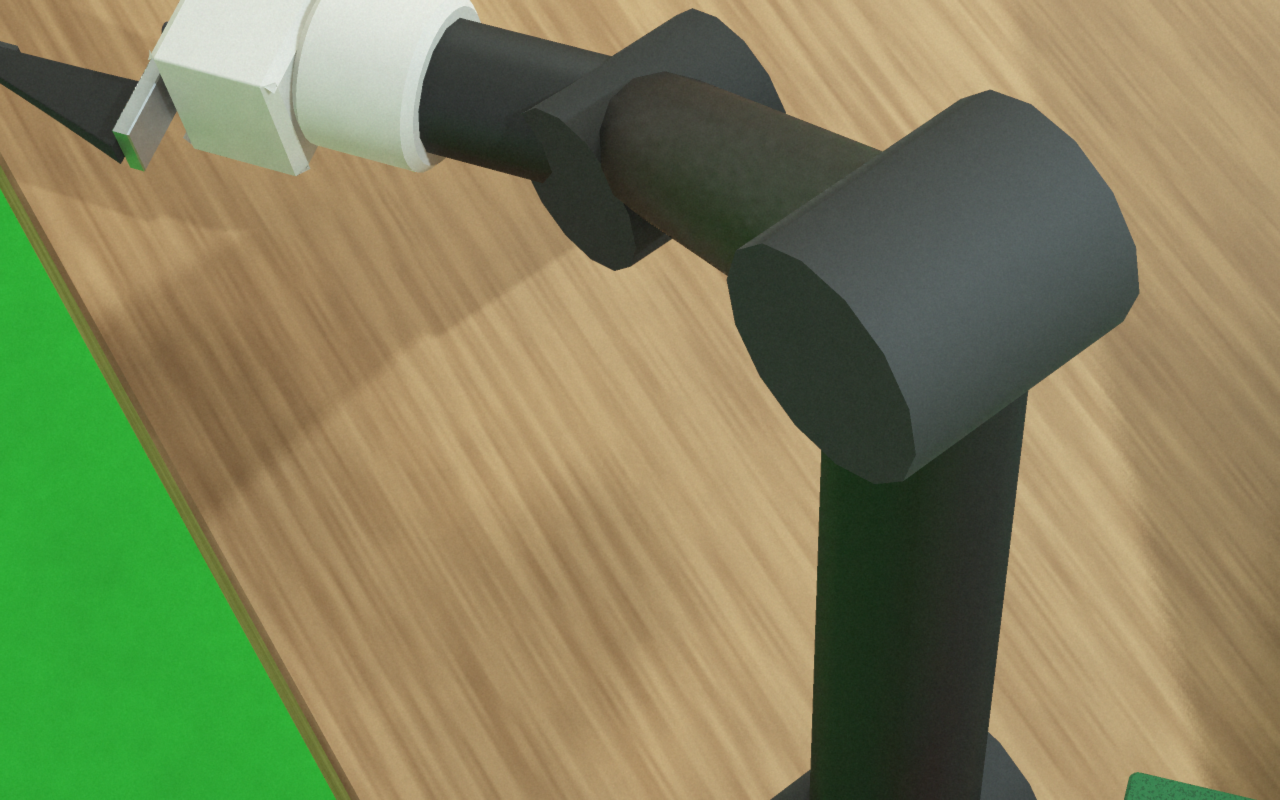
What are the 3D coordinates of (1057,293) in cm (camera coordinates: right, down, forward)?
(8.4, -2.1, 66.7)

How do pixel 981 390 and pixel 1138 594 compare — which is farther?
pixel 1138 594

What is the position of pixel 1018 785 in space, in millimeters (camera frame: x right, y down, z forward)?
(98, 100, 863)

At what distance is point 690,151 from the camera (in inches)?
33.80

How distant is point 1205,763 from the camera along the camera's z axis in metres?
1.011

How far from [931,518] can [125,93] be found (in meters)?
0.428

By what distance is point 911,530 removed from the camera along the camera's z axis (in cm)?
72.0

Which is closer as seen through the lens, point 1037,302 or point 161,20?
point 1037,302

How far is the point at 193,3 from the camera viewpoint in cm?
104.5

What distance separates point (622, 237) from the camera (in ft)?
3.305

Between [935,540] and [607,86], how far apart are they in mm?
316

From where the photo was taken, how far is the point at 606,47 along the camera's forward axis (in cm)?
118.8

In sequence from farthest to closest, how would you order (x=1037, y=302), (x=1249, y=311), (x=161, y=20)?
(x=161, y=20) → (x=1249, y=311) → (x=1037, y=302)

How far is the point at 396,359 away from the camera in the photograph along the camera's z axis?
1.108 meters

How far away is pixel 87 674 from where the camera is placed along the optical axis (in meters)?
1.997

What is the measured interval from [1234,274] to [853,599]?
0.409 m

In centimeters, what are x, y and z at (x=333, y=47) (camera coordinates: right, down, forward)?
(-9.5, -10.9, 102.9)

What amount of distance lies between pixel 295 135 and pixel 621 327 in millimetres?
134

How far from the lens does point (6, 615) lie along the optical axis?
2.023 m

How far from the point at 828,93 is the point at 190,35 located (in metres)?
0.247

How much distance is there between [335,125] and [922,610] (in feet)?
1.175

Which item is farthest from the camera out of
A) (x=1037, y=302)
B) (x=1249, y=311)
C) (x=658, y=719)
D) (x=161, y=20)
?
(x=161, y=20)
